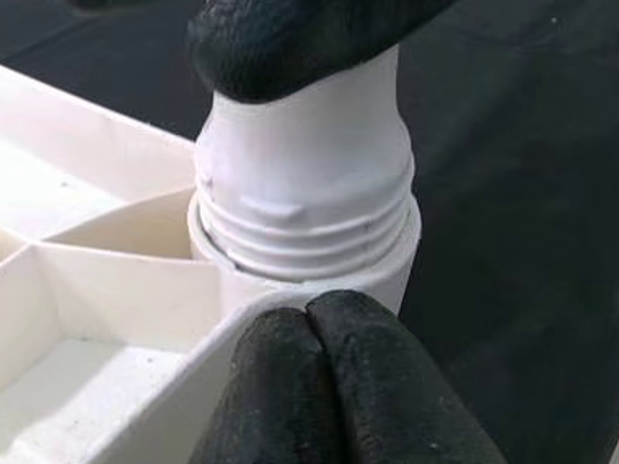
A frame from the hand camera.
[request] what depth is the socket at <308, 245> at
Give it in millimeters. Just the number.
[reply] 144
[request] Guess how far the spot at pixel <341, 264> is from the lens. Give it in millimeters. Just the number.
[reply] 148
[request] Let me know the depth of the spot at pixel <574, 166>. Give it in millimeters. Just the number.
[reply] 275
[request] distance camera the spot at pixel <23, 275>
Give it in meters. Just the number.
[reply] 0.170
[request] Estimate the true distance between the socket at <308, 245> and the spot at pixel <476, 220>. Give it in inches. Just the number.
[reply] 4.8
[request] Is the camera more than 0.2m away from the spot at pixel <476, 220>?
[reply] yep
